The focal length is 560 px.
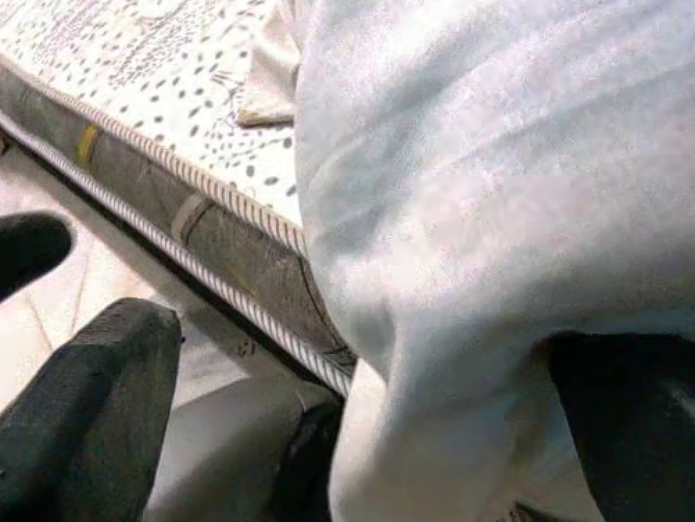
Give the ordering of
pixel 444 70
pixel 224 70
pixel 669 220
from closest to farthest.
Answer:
pixel 669 220, pixel 444 70, pixel 224 70

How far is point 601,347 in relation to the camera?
0.080m

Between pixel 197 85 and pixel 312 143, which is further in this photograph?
pixel 197 85

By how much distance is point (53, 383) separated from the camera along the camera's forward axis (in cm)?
6.5

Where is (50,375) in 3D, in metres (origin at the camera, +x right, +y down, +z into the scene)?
(-0.036, 0.014, 0.067)

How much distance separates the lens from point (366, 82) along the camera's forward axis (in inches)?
3.73

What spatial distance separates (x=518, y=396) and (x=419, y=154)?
0.044m

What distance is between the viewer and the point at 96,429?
6.3 centimetres

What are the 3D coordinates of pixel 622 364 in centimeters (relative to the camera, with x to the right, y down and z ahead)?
(3.6, 1.4, 7.5)

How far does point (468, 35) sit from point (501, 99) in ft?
0.045

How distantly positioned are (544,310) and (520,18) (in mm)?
40

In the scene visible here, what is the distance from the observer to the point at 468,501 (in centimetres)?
11.6

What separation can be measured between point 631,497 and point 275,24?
0.343m

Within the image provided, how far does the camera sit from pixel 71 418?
0.198ft

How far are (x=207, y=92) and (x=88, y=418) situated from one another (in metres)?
0.323

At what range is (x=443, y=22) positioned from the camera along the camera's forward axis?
0.288ft

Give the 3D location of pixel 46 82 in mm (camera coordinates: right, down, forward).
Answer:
(-263, -156, 489)

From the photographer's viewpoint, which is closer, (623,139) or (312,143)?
(623,139)

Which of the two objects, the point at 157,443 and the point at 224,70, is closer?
the point at 157,443

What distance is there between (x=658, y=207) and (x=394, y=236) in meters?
0.036

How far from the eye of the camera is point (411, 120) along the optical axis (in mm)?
92

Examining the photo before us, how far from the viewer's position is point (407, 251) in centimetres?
8.4

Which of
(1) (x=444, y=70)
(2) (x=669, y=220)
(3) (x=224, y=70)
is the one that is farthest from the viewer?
(3) (x=224, y=70)
